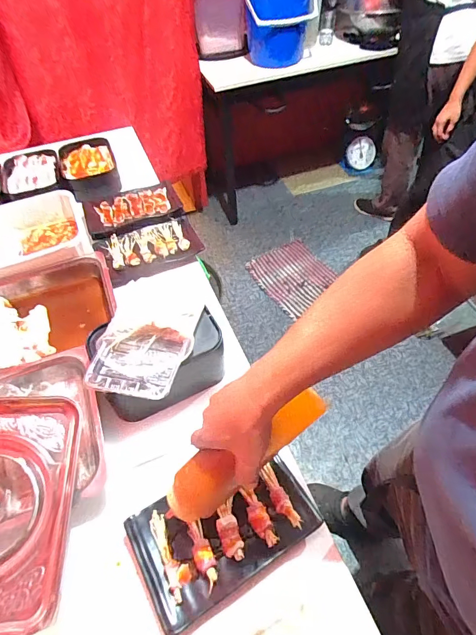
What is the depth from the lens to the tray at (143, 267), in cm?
92.9
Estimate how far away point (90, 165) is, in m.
1.13
